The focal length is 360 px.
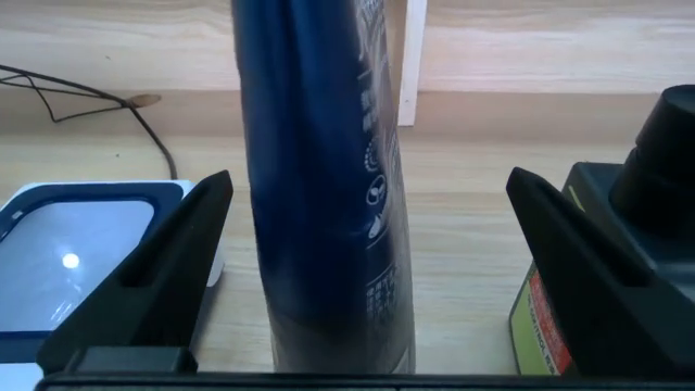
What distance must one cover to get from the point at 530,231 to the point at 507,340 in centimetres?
10.5

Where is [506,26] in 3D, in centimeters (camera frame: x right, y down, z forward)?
(18.1, -19.0, 40.3)

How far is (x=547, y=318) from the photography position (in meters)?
0.141

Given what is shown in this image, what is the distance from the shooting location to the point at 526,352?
0.527 feet

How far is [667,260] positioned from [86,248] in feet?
0.681

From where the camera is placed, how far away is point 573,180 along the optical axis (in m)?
0.133

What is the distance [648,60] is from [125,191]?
1.757 feet

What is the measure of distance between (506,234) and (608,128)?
209 mm

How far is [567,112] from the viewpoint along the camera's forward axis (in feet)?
1.253

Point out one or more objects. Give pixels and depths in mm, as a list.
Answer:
- dark container (641, 196): 102 mm

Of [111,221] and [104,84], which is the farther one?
[104,84]

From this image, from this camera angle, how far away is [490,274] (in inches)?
8.59

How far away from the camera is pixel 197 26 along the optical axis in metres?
0.414

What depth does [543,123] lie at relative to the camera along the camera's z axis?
364mm

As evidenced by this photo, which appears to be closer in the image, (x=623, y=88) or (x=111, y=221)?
(x=111, y=221)

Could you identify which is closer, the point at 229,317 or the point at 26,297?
the point at 26,297

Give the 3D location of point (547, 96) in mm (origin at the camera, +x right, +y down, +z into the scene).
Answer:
(236, -114, 416)

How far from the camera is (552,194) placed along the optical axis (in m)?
0.103
